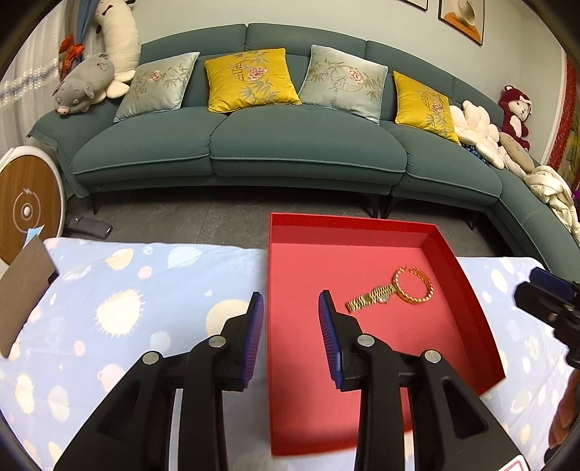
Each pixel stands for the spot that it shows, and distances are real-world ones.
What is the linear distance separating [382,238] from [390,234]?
0.046ft

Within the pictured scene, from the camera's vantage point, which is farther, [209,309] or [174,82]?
[174,82]

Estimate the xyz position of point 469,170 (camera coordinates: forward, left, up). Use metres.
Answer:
(0.739, -0.806, 0.329)

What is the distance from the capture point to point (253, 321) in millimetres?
95

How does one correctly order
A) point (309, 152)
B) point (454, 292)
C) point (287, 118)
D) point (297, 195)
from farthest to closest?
point (297, 195) > point (287, 118) > point (309, 152) > point (454, 292)

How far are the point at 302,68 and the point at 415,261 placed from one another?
44.56 inches

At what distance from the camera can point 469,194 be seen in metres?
0.764

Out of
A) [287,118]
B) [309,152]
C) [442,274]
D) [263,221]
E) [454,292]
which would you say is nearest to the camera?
[454,292]

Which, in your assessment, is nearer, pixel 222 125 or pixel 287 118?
pixel 222 125

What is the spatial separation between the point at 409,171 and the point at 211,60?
1.084 m

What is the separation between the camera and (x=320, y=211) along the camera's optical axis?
3.252 ft

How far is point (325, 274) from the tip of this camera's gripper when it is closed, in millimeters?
138

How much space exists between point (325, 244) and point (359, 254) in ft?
0.154

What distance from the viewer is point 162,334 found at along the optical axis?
7.34 inches

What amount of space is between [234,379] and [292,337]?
0.489 ft

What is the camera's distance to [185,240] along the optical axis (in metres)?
0.797

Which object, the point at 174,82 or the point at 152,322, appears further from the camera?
the point at 174,82

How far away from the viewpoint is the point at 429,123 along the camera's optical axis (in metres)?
0.881

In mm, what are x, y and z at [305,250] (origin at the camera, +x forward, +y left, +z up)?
(286, -17, -8)

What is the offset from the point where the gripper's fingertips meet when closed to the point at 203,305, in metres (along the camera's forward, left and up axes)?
(0.087, 0.091, -0.030)

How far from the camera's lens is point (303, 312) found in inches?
8.85

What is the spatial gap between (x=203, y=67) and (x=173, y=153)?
0.649m

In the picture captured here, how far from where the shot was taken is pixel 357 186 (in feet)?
2.624

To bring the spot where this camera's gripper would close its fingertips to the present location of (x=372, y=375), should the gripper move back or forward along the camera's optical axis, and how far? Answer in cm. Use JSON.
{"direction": "back", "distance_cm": 7.1}

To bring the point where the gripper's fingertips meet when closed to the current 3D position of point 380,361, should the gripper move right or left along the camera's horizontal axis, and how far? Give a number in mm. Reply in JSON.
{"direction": "right", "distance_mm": 31}

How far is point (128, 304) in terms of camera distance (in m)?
0.200

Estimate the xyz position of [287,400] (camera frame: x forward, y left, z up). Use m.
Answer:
(0.160, 0.003, -0.136)
